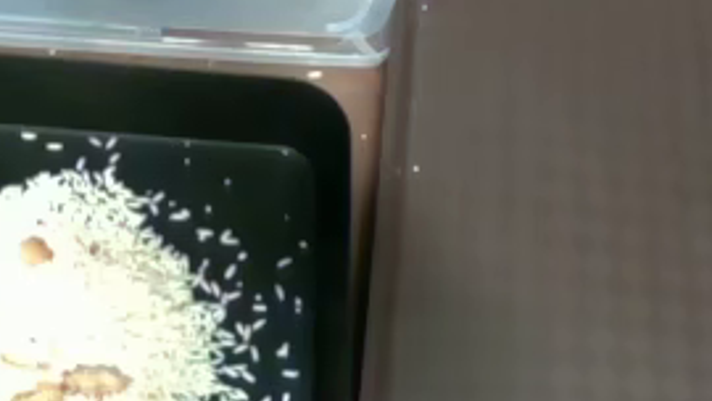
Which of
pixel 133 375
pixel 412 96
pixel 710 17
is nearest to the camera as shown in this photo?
pixel 133 375

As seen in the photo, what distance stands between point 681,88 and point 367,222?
0.608 feet

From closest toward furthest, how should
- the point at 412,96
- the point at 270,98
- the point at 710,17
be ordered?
1. the point at 270,98
2. the point at 412,96
3. the point at 710,17

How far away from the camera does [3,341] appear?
32.5 centimetres

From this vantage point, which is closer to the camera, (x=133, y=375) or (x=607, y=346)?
(x=133, y=375)

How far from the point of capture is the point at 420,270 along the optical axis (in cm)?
36.9

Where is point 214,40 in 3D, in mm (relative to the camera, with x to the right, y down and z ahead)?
(-64, -73, 399)

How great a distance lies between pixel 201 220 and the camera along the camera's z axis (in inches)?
14.29

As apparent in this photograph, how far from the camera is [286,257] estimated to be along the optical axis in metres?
0.363

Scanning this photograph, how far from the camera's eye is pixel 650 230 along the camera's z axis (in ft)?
1.301

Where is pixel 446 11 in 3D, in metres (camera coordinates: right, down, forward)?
(0.046, -0.094, 0.432)

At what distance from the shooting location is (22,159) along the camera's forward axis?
0.362 m

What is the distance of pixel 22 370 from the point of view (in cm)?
32.2

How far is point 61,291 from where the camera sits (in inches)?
13.25

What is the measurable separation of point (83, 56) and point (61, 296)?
113 millimetres

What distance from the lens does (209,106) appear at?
369 millimetres

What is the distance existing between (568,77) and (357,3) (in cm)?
11.5

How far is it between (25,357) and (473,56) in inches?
9.61

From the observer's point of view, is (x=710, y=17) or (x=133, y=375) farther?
(x=710, y=17)

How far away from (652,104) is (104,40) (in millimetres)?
265

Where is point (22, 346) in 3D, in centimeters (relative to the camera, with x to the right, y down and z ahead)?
(-12.6, 5.5, 32.5)

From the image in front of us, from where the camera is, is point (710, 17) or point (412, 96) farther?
point (710, 17)

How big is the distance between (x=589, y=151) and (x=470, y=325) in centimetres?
11.0
